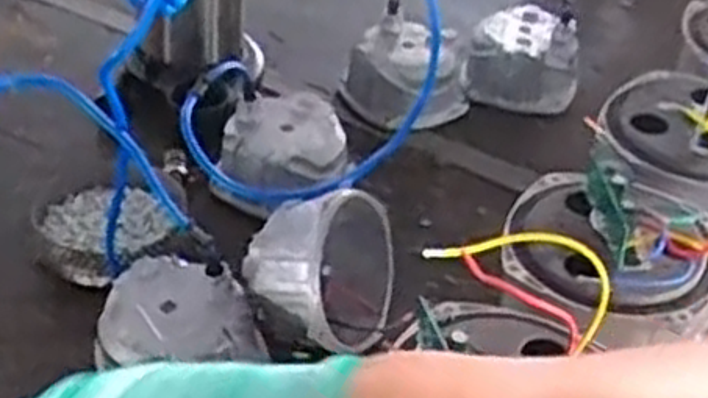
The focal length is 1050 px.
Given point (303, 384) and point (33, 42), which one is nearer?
point (303, 384)

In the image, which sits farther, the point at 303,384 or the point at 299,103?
the point at 299,103

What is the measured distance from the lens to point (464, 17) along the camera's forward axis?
1.457 metres

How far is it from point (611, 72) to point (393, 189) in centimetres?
44.7

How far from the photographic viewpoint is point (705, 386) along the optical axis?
270mm

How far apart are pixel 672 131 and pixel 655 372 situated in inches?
20.19

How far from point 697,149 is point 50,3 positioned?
2.976 ft

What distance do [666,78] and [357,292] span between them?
0.314m

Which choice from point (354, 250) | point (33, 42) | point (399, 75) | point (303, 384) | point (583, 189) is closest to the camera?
point (303, 384)

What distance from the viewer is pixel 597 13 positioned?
1.433 m

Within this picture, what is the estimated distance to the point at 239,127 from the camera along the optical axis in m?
1.028

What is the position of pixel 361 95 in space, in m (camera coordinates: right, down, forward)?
(0.008, -0.115, 1.179)

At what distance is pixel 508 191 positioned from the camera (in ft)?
3.646

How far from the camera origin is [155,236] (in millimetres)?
961

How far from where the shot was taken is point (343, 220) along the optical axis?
924 mm

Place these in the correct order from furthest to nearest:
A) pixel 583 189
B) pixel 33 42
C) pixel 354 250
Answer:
pixel 33 42
pixel 354 250
pixel 583 189

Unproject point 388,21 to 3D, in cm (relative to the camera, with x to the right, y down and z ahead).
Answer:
(3.8, -20.0, 119.6)

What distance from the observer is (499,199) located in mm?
1120

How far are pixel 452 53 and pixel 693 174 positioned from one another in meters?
0.494

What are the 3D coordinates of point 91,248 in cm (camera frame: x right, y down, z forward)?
(-23.8, 4.5, 94.3)

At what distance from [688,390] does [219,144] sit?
806 mm

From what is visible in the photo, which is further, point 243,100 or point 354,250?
point 243,100

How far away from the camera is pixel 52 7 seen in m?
1.359
